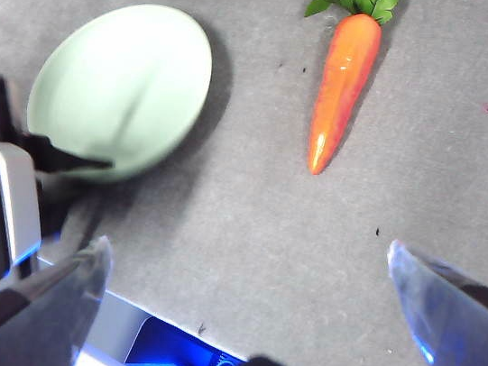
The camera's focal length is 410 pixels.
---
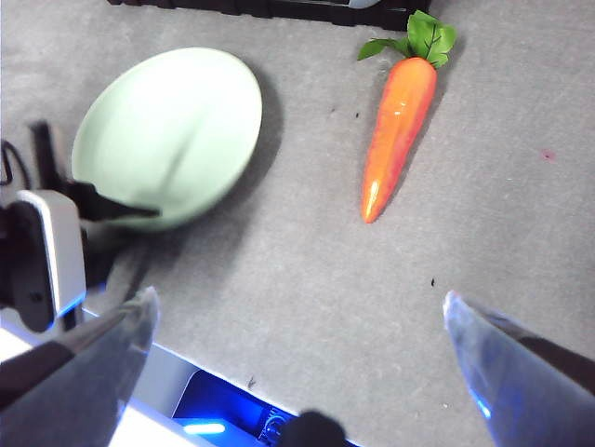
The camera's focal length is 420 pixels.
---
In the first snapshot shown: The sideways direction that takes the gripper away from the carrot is left.
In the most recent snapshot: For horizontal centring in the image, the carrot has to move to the left.
